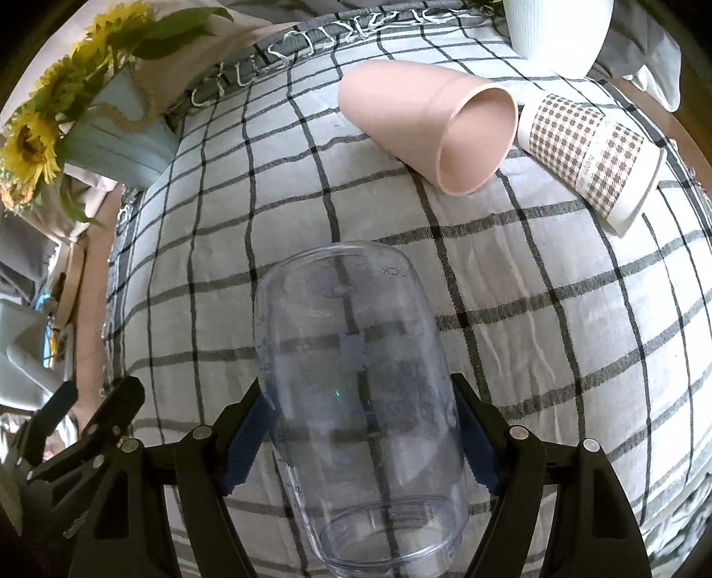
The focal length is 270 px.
[request] Guess how far the spot at pixel <371, 408> is from the lens.
A: 11.8 centimetres
B: 7.6 centimetres
[reply] B
[request] What is the distance between the camera and the spot at pixel <277, 189>?
A: 9.1 centimetres
B: 19.3 centimetres
C: 6.2 centimetres
D: 13.2 centimetres
[reply] B
[request] the spot at pixel <239, 257> further than 40 centimetres from cam
A: No
B: Yes
[reply] A
[request] Let me know the depth of the spot at pixel <491, 321>.
A: 22.5 centimetres
B: 38.3 centimetres
C: 65.2 centimetres
D: 13.2 centimetres
[reply] D
[request] The spot at pixel <421, 143> or the spot at pixel <324, 192>: which one is nearer the camera?
A: the spot at pixel <421, 143>
B: the spot at pixel <324, 192>
[reply] A
[request] Give me the depth of the spot at pixel <268, 515>.
A: 28.0 centimetres
B: 13.2 centimetres
[reply] B
[request] What's the length of the vector from the spot at pixel <324, 192> to the spot at pixel <491, 321>?
A: 7.4 centimetres
B: 25.3 centimetres
C: 13.6 centimetres
[reply] C
